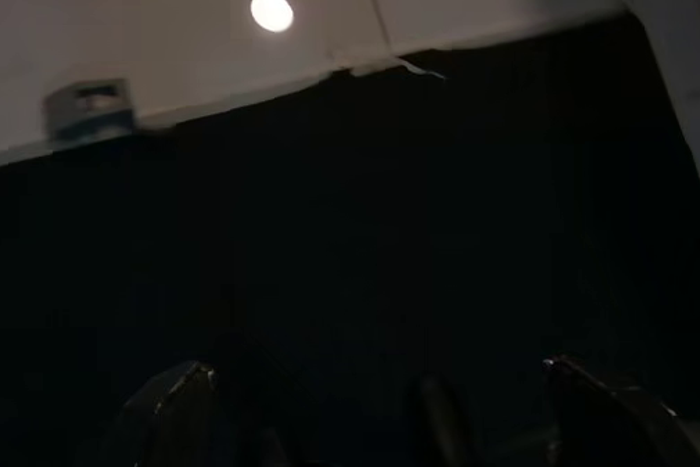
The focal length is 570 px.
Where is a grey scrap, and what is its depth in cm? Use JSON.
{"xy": [88, 108], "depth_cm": 64.4}
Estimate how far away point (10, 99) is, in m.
0.653
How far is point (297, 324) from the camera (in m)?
0.670
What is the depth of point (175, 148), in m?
0.674
